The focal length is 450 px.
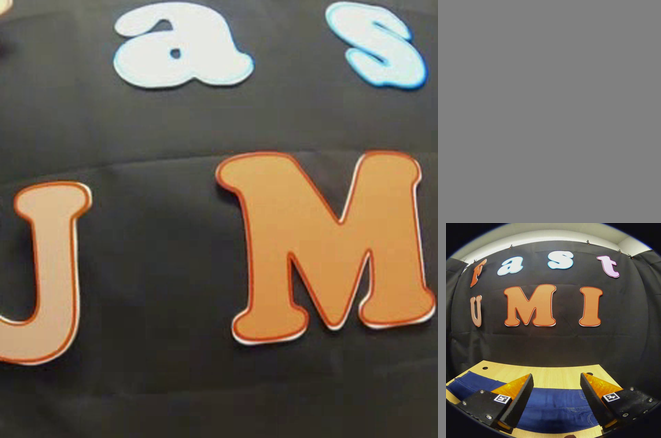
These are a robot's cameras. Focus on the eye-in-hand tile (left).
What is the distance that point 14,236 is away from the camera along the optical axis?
2.407 feet

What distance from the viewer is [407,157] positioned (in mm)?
884

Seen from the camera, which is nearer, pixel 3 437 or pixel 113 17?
pixel 3 437

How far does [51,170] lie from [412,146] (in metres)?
0.787

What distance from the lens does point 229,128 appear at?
82.4cm

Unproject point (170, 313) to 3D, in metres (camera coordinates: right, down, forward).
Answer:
(-0.078, 0.179, 0.719)

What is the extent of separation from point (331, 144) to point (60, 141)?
1.740 ft

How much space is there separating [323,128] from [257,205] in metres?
0.260

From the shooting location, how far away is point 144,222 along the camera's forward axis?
75.4 cm

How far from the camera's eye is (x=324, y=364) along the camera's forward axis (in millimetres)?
766

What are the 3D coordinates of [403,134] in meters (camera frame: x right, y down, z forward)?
(0.438, -0.230, 0.942)

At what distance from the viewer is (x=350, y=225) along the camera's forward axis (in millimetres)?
809

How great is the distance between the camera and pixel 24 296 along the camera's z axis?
2.329 ft

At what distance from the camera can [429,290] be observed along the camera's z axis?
820mm

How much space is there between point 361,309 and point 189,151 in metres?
0.448

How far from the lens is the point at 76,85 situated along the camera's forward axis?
81.9 cm

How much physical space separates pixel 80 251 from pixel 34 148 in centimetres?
24.7

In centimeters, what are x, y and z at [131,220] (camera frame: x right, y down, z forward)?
(-15.2, 0.3, 75.5)

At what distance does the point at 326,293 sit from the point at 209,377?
269 mm
